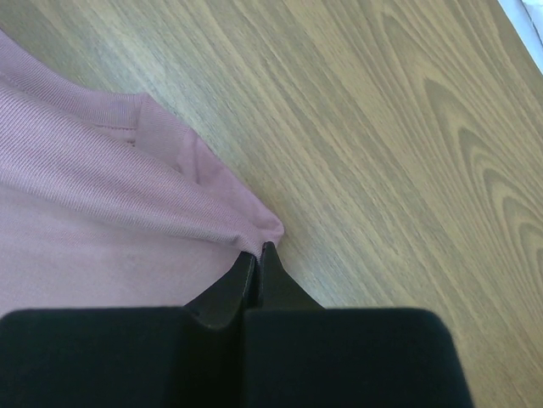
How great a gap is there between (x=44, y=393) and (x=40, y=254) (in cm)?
17.5

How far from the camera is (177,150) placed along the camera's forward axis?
18.0 centimetres

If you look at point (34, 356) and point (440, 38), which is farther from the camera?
point (440, 38)

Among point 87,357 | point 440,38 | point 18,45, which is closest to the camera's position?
point 87,357

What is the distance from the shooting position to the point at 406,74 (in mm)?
193

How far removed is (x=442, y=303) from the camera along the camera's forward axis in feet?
0.656

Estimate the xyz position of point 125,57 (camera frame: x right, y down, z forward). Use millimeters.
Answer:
(-80, -80, 178)

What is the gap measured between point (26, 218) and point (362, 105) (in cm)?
19.0

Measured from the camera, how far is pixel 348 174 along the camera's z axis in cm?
19.2

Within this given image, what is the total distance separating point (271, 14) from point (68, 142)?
0.125 metres

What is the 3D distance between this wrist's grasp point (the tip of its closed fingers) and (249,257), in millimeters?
24

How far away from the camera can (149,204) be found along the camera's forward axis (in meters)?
0.157

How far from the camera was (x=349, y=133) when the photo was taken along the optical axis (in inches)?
7.53

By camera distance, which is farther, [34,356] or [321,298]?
[321,298]

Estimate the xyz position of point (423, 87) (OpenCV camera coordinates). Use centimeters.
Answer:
(8.8, -6.9, 19.4)

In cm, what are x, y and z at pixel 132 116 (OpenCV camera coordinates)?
(-7.6, -4.8, 17.9)

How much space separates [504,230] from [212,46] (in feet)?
0.670

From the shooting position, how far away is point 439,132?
19.6 centimetres

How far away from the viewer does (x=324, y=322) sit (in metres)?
0.033

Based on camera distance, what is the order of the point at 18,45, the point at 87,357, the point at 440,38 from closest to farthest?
the point at 87,357
the point at 18,45
the point at 440,38

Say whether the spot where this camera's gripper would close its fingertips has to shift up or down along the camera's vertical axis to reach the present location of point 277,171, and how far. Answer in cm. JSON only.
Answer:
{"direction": "up", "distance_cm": 3.9}

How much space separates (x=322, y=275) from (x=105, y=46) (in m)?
0.174

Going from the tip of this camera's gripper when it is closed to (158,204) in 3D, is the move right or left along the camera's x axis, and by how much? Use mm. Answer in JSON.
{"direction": "left", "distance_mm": 49}

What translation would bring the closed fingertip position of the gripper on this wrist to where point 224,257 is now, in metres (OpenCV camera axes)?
(-0.021, 0.008, 0.032)

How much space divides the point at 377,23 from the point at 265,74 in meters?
0.072

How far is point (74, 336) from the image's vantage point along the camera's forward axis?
0.032 metres
